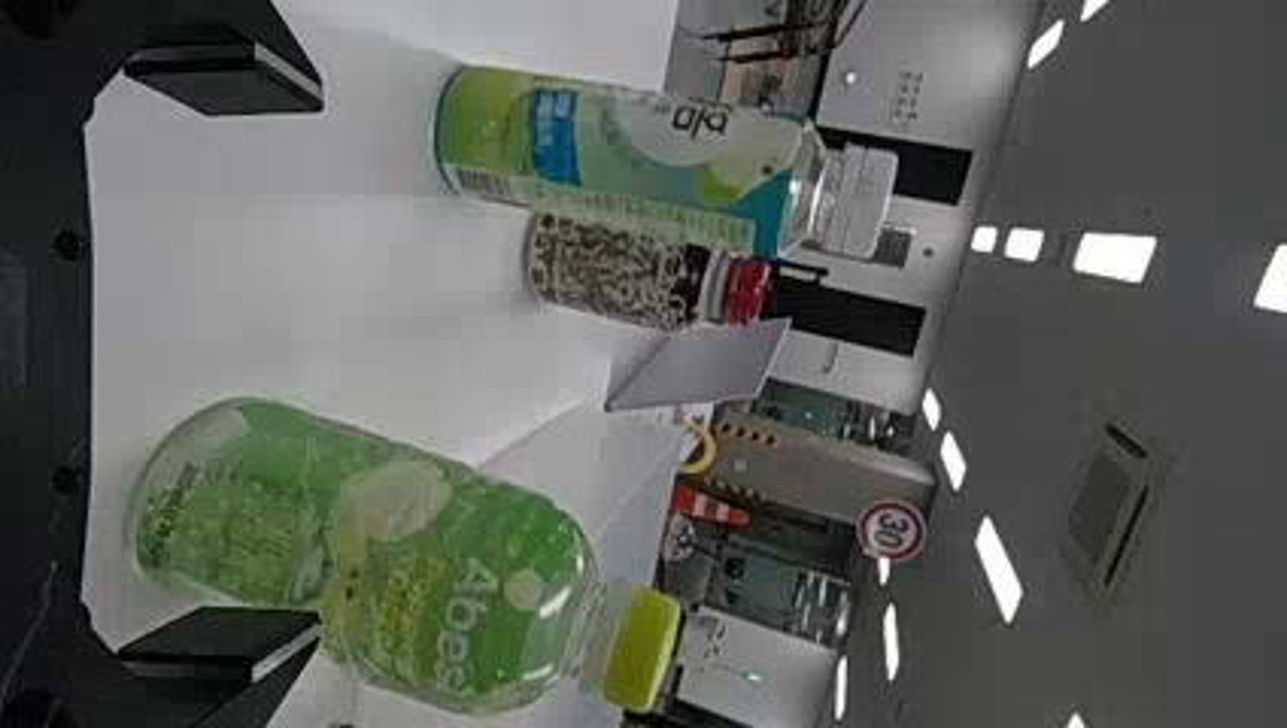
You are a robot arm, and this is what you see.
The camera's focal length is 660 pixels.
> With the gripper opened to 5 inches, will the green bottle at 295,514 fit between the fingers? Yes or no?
yes
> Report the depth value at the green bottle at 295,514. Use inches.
approximately 6.8 inches
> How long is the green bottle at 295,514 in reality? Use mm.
approximately 151 millimetres
